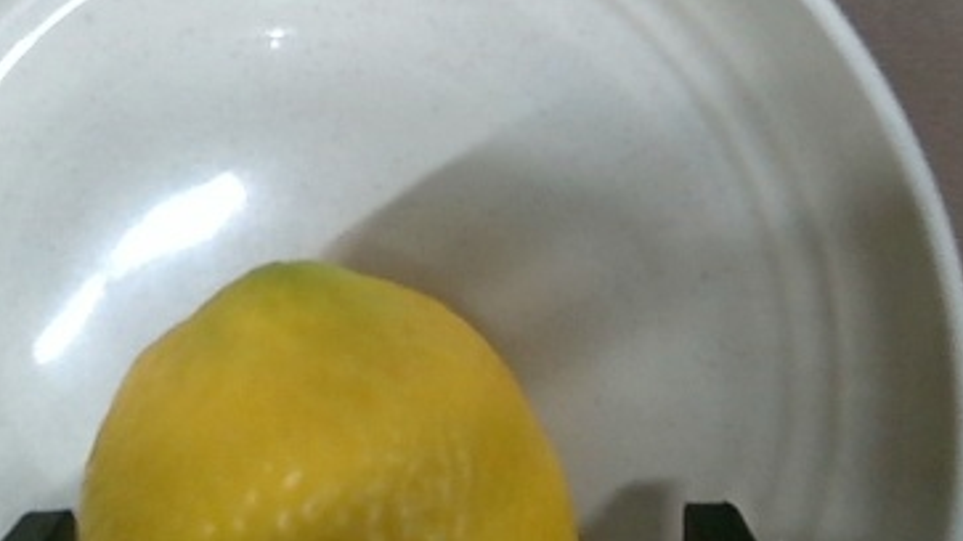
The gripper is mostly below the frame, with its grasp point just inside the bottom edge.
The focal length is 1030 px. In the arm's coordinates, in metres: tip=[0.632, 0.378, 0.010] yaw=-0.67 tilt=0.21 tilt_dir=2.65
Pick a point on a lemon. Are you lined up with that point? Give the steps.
Lemon: pixel (332, 531)
Spot straight below the gripper: (397, 496)
Gap right in the picture ≈ 0.009 m (measured in the arm's xy plane; from this camera angle, the point appears left of the landing spot)
Gap up in the picture ≈ 0.027 m (measured in the arm's xy plane; from this camera angle, the point appears below the landing spot)
Picture right, in the arm's axes = (cos(yaw), sin(yaw)) = (cos(-0.67), sin(-0.67)) = (0.784, -0.621)
Picture up, in the arm's axes = (-sin(yaw), cos(yaw)) = (0.621, 0.784)
Move = gap right * picture right + gap up * picture up = 0.009 * (0.784, -0.621) + 0.027 * (0.621, 0.784) = (0.024, 0.016) m
Target = tip + move = (0.632, 0.378) + (0.024, 0.016) = (0.656, 0.394) m
Length of the move = sqrt(0.024^2 + 0.016^2) = 0.029 m
Lined up (within 0.02 m)? 0.029 >= 0.02, so no
